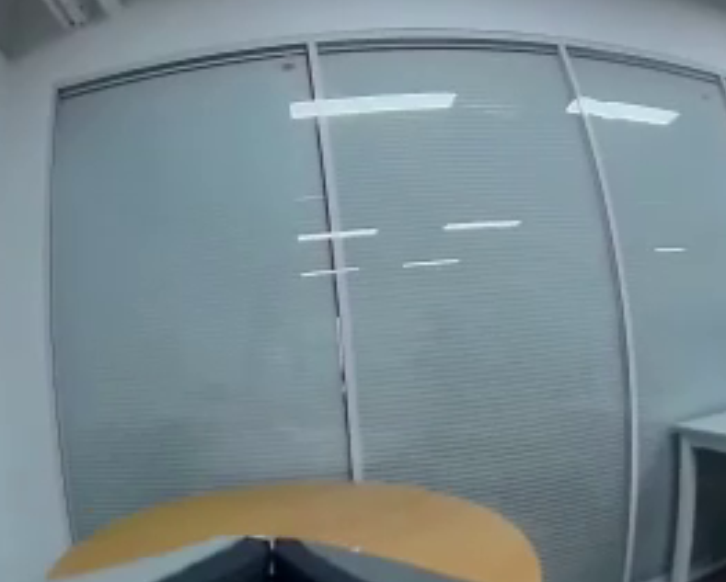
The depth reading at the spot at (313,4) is 5 ft.
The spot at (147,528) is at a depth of 3 ft.
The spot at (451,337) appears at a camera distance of 5 ft.
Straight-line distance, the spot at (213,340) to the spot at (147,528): 2 ft.
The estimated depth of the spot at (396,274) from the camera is 5 ft.
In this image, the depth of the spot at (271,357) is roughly 4 ft.
